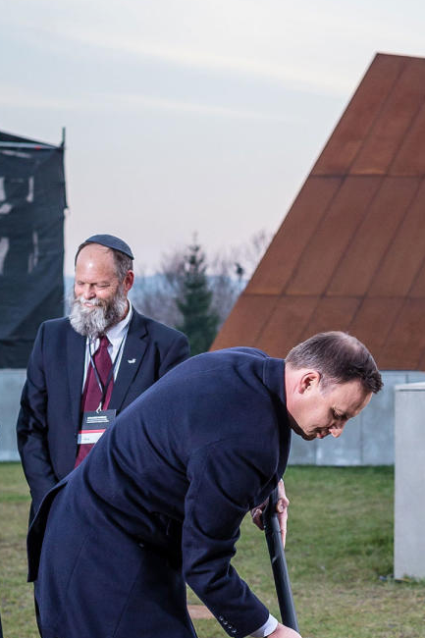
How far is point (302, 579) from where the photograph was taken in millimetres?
9759

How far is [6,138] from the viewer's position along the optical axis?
964 inches

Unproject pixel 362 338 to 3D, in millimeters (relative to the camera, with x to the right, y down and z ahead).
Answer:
(1895, 241, 17972)

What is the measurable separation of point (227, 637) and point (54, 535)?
14.2 feet

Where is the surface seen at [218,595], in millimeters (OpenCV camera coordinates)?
(13, 648, 3331)

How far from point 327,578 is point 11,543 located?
10.1ft

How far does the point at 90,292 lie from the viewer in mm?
4659

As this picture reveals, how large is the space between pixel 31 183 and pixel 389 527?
1365cm

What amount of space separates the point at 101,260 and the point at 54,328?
325 millimetres

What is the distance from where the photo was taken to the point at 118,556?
3.56 meters

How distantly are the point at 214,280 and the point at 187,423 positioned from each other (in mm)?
62475

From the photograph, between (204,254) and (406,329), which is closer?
(406,329)

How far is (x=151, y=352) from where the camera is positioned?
15.7 feet

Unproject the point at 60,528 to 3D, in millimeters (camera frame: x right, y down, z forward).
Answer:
(-388, 535, 3657)

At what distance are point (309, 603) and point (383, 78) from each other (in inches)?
471

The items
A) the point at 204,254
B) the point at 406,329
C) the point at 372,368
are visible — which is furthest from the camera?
the point at 204,254

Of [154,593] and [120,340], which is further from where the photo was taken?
[120,340]

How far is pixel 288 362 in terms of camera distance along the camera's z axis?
3303 millimetres

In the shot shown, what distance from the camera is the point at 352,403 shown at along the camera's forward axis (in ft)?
10.5

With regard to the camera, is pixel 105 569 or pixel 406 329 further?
pixel 406 329

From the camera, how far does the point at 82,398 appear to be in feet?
15.6

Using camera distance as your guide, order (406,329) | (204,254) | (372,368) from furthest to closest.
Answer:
(204,254)
(406,329)
(372,368)

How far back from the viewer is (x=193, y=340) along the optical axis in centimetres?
4348
